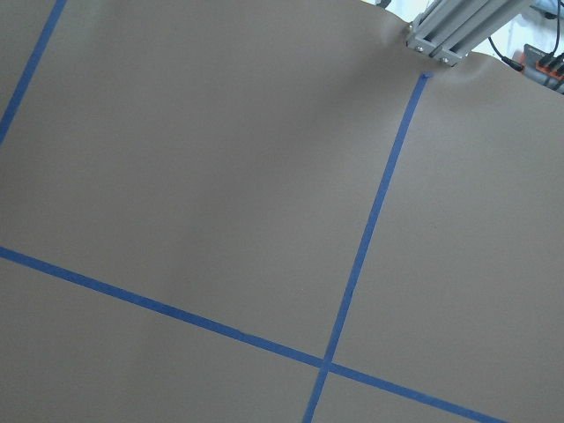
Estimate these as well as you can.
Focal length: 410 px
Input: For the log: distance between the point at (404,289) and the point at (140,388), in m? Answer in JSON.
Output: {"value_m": 0.301}
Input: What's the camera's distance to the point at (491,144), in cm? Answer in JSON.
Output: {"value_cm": 49.0}
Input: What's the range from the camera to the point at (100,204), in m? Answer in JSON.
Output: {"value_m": 0.424}
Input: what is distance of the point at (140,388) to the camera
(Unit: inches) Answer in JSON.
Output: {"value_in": 16.4}
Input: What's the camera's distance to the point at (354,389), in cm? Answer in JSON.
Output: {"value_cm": 44.7}
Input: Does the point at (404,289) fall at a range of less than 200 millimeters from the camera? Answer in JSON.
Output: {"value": false}
